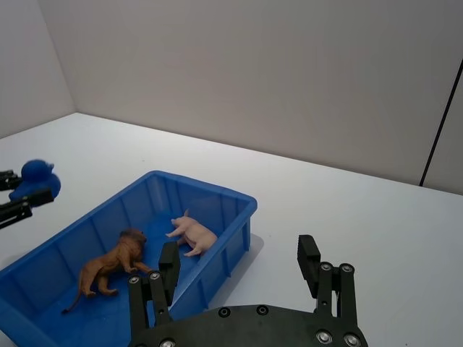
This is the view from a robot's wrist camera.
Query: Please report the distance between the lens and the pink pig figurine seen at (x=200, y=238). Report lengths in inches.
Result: 14.0
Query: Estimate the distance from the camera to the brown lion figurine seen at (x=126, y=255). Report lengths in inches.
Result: 13.2
